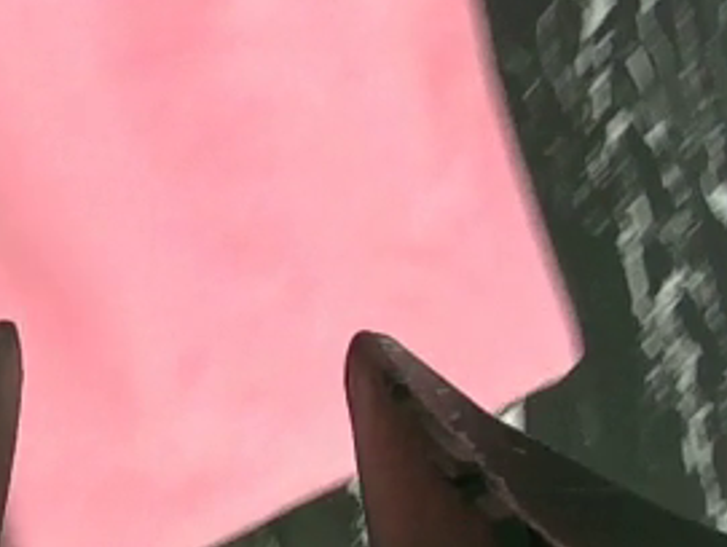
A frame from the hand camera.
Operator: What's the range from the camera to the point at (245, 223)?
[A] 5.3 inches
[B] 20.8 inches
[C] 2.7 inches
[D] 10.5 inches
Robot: D
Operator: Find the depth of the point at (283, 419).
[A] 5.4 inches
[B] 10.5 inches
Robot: B
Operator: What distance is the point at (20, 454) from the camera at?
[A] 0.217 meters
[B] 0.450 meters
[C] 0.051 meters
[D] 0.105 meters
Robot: A
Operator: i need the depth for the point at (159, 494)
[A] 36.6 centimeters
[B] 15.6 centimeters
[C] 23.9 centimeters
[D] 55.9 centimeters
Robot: C
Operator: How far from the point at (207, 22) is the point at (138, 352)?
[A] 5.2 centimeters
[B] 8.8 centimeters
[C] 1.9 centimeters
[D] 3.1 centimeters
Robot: B
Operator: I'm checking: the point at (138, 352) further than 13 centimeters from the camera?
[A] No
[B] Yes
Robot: B
